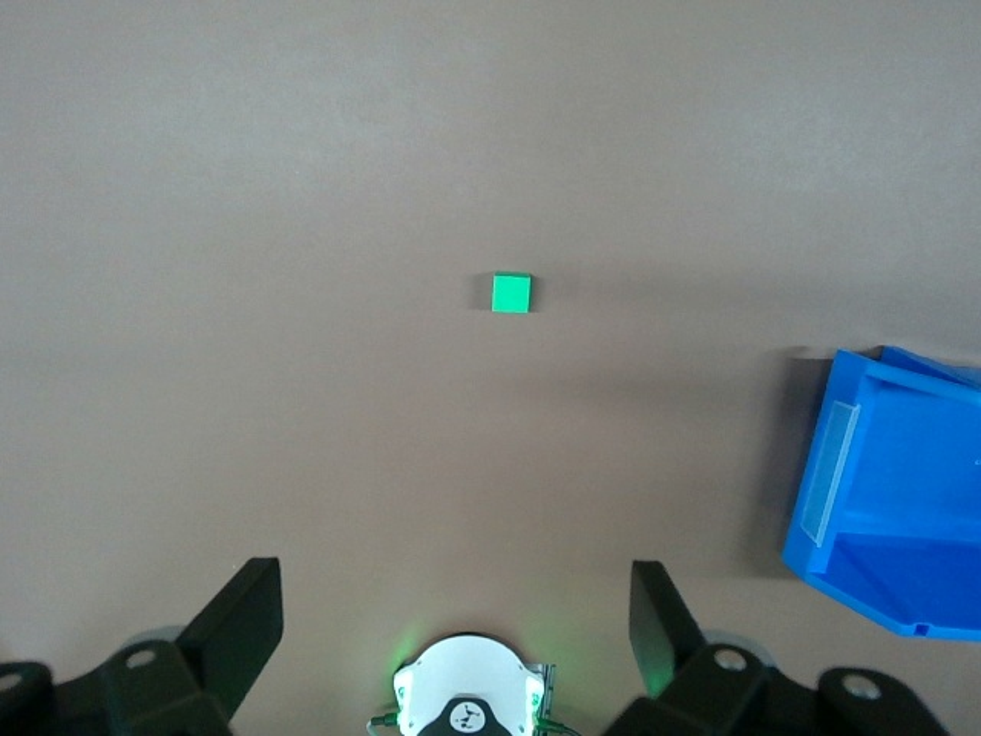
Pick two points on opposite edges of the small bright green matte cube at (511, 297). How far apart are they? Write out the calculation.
Real size ≈ 3.6 cm
Opposite edges: (511, 273), (511, 312)
Size in the image = 312 − 273 = 39 px
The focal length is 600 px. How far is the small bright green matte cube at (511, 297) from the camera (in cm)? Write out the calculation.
Distance from the camera = focal length × real size / size in the image = 600 × 3.6 / 39 = 55.4 cm
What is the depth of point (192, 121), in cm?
56.1
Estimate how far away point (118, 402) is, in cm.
64.2
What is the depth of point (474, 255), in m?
0.591
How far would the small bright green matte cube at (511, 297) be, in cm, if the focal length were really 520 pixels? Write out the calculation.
Distance from the camera = focal length × real size / size in the image = 520 × 3.6 / 39 = 48.0 cm
